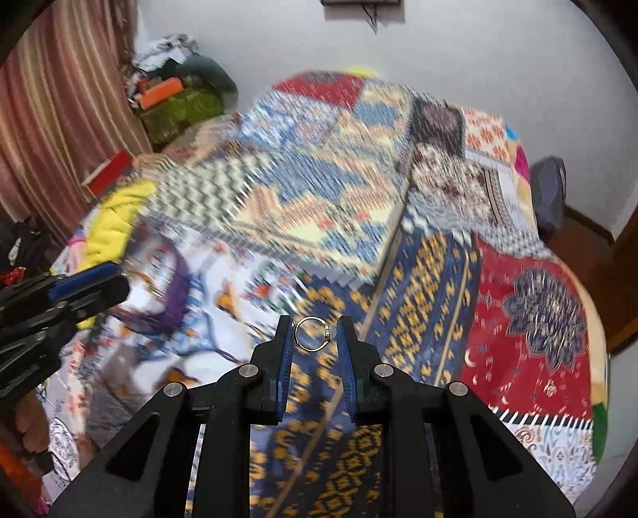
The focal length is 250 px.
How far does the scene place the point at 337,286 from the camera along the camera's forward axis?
0.671ft

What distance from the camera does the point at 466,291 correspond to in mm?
180

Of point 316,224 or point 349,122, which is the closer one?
point 316,224

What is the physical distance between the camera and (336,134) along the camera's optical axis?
0.490m

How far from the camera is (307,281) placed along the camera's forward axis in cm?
21.2

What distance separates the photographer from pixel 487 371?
13.7cm

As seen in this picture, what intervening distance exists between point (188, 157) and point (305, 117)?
22.16 inches

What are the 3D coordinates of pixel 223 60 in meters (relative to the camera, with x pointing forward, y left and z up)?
(1.141, 0.580, 1.345)

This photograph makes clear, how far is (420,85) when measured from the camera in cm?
95.0

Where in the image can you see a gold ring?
[313,333]

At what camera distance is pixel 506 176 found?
0.398 metres

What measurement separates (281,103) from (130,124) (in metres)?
1.467

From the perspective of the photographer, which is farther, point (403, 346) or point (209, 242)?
point (209, 242)

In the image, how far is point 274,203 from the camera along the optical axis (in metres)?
0.257

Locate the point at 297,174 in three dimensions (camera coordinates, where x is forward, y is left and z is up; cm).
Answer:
(28.0, 1.6, 10.6)

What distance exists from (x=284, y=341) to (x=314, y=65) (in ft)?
4.960

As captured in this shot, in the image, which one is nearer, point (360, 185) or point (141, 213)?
point (360, 185)

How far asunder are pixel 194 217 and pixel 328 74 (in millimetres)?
596
